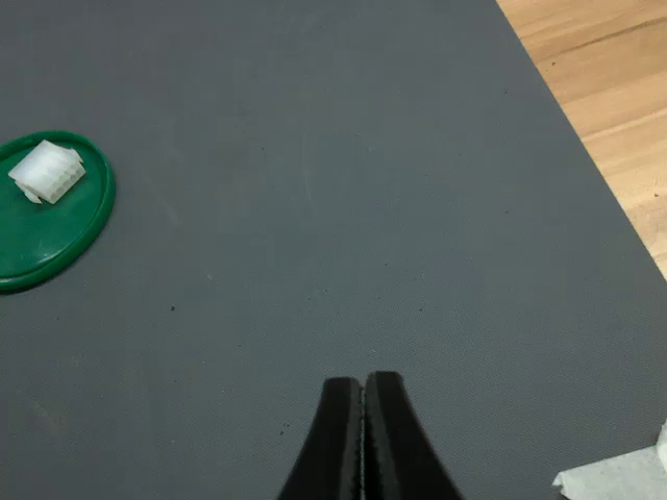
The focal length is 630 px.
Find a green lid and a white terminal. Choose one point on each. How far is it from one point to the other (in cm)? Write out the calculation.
Green lid: at (42, 245), depth ≈ 29.4 cm
White terminal: at (47, 171), depth ≈ 30.1 cm
Difference across the image ≈ 3.5 cm
Depth difference = 30.1 - 29.4 = 0.7 cm
Total distance = √(difference across the image² + depth difference²) = √(3.5² + 0.7²) = 3.6 cm
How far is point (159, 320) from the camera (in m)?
0.266
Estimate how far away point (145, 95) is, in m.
0.336
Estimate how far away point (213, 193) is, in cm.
29.4
